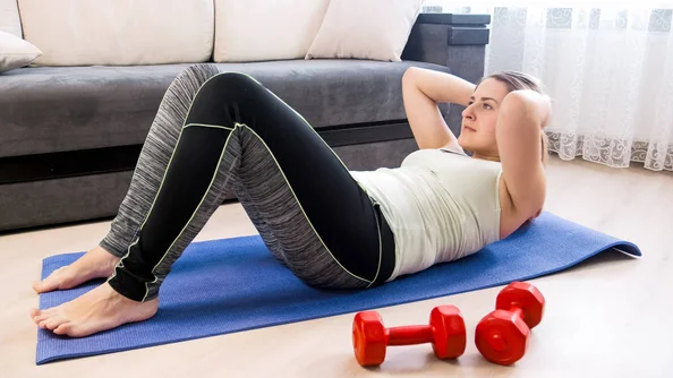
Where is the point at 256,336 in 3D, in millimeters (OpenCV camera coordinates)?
(-176, 326, 1405)

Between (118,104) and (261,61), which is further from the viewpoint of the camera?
(261,61)

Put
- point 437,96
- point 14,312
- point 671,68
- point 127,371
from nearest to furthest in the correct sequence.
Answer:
point 127,371
point 14,312
point 437,96
point 671,68

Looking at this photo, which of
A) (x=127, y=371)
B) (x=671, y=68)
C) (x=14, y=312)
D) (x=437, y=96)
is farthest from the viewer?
(x=671, y=68)

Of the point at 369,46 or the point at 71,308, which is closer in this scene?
the point at 71,308

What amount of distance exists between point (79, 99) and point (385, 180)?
1.08m

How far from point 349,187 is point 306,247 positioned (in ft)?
0.55

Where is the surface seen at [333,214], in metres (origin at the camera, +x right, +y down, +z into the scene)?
(-0.01, 0.06, 1.40)

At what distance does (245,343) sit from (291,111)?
20.2 inches

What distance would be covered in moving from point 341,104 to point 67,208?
3.47 feet

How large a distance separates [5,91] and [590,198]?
2094mm

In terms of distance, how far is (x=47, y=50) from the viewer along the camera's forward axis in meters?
2.55

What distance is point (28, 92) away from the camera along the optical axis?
2.00 meters

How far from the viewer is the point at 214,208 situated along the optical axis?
52.6 inches

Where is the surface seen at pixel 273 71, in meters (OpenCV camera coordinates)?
(-0.24, -0.44, 2.39)

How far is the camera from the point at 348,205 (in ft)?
4.66

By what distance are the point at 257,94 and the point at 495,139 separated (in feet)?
2.11

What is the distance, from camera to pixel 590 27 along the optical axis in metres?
2.99

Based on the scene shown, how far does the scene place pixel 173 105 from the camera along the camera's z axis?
1.43 m

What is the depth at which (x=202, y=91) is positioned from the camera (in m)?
1.32

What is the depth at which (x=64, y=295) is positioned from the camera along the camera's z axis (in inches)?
61.0

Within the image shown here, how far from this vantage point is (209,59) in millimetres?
2908

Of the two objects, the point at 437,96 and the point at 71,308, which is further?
the point at 437,96
